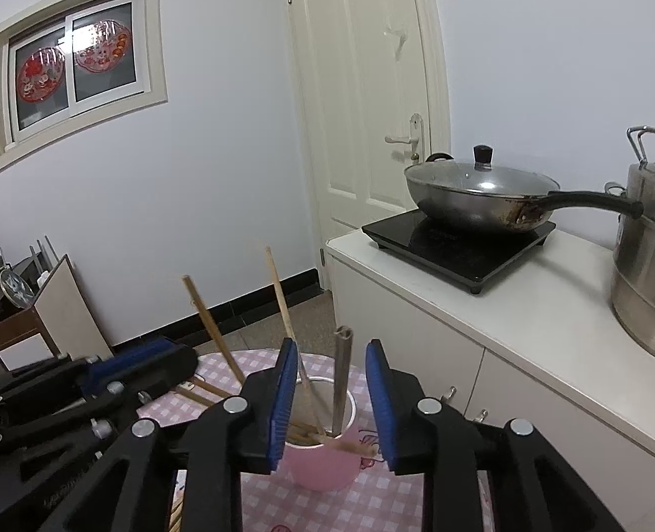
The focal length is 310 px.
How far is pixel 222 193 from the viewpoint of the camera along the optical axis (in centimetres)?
152.7

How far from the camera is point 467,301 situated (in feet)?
1.388

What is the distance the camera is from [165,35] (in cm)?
105.1

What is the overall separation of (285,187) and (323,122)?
1.497ft

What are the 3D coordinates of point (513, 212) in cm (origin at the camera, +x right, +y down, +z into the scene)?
(29.1, -8.5, 41.8)

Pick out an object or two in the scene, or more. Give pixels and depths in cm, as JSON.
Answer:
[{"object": "black induction hob", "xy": [461, 251], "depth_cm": 48.4}, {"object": "white cabinet counter", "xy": [556, 305], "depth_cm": 37.5}, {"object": "standing chopstick", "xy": [342, 380], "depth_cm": 15.0}, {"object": "pink cup", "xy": [324, 465], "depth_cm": 23.1}]

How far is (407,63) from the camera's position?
2.732 ft

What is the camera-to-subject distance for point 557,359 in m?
0.289

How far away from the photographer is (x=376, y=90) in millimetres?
1009

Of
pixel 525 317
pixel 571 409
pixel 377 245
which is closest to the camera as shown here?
pixel 571 409

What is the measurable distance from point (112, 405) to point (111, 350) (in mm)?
1769

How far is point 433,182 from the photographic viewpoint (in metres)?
0.550

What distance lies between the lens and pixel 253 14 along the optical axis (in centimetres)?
120.5

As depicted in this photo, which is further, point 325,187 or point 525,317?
point 325,187

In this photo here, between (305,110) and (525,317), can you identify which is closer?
(525,317)

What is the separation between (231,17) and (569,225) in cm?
172.3

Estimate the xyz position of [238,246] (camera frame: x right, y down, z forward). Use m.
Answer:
(-0.498, -0.110, 1.675)

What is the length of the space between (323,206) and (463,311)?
4.383 feet
